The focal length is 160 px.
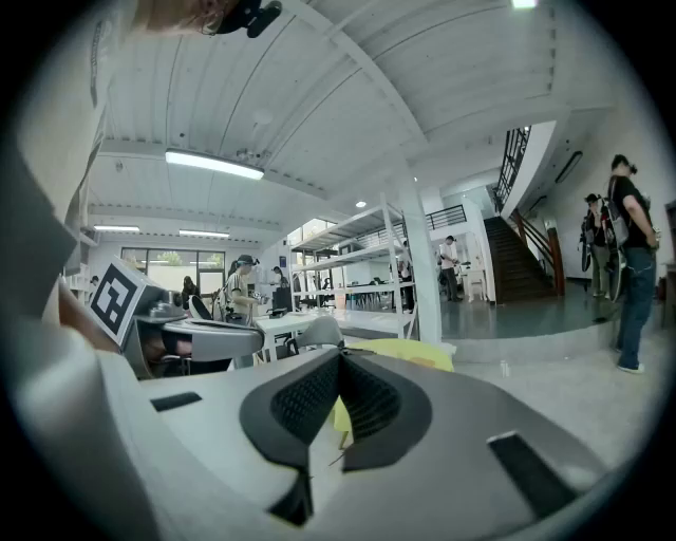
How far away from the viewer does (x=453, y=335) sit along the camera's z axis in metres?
1.641

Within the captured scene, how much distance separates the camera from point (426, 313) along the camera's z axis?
65.23 inches

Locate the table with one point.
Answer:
[414, 354]

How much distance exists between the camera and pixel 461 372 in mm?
1254

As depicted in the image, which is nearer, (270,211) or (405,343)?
(405,343)

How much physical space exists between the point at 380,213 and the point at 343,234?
28.87 inches

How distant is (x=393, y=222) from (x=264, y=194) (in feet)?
7.817

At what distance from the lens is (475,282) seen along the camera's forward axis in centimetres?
312.9

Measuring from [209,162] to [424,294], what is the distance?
2846 millimetres

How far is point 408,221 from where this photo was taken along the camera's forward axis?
1.822m

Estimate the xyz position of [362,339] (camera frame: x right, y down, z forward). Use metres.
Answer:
(0.387, 1.195, 2.391)

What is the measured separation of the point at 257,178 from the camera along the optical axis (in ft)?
5.734

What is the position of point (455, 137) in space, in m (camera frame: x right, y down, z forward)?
(1.403, -1.529, 1.326)

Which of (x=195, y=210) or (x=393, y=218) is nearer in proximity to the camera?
(x=393, y=218)

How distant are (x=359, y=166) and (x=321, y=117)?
3.481 ft

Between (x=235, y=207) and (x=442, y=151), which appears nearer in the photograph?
(x=442, y=151)

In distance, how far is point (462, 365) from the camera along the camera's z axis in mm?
1369

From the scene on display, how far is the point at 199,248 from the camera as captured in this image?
4.105 metres
